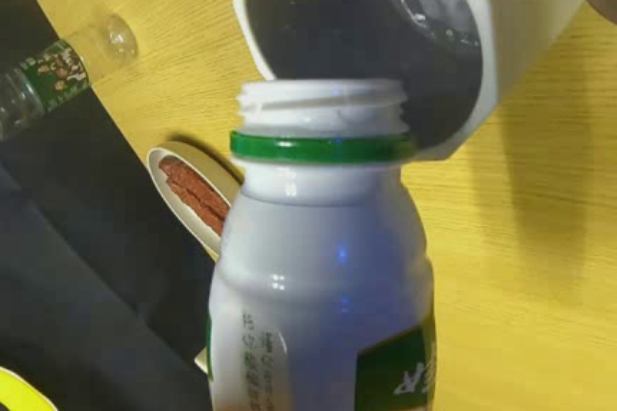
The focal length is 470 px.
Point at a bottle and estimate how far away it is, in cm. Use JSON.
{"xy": [322, 281], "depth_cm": 8.5}
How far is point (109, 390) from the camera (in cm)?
74.1
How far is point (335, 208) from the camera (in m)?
0.085
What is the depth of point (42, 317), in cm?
67.0
